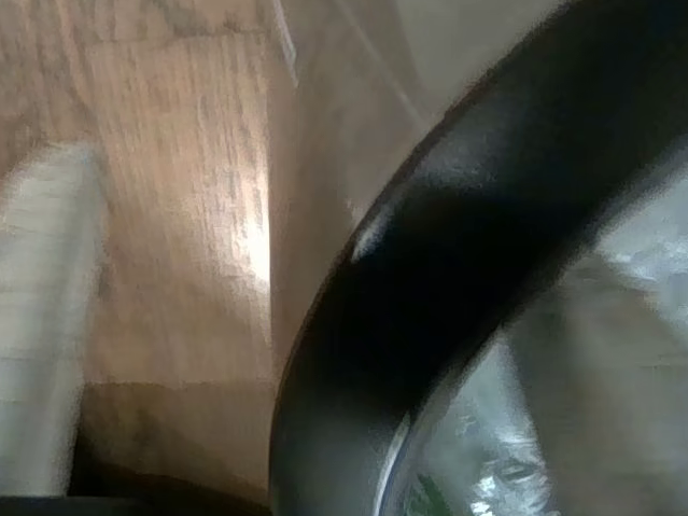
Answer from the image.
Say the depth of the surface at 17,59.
About 38.9 centimeters from the camera.

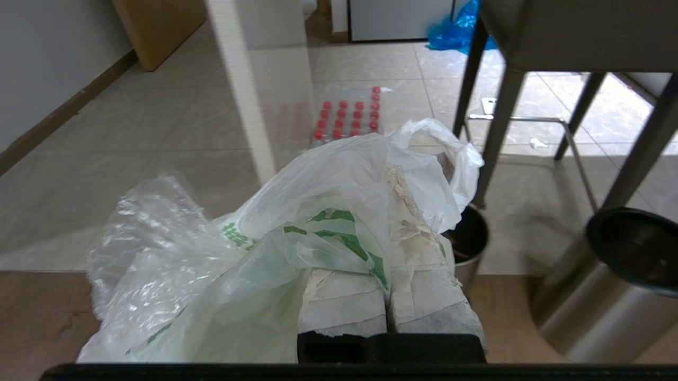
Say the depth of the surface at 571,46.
About 65.0 centimeters from the camera.

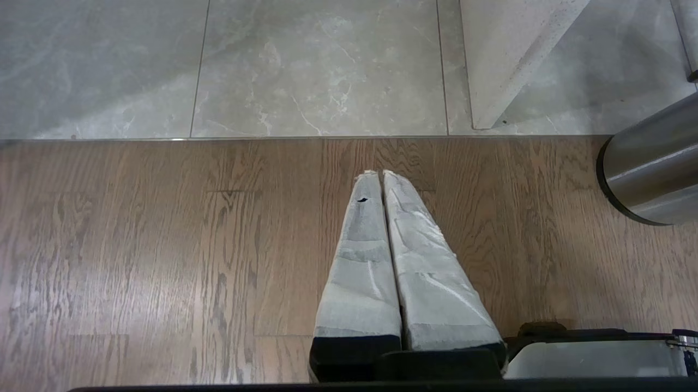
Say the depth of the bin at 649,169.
About 69.6 centimeters from the camera.

